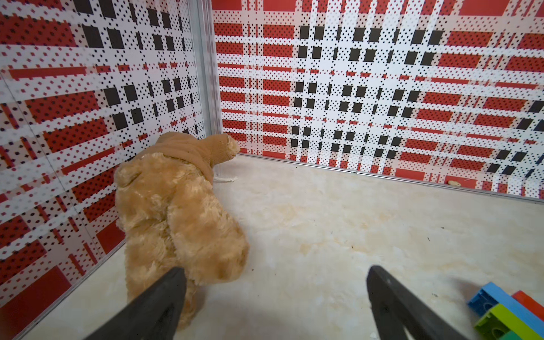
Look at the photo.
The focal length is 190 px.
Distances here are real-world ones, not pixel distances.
The distance of the spot at (308,31) from the spot at (105,272) is about 51.1 cm.
The range from the camera to the spot at (152,118) is 35.2 cm.
From the viewpoint of this photo, the spot at (396,208) is 36.2 cm away.
Out of the spot at (265,301) and the spot at (191,65), the one further from the camera is the spot at (191,65).
The spot at (152,118) and the spot at (473,120) sit about 66.9 cm from each other.
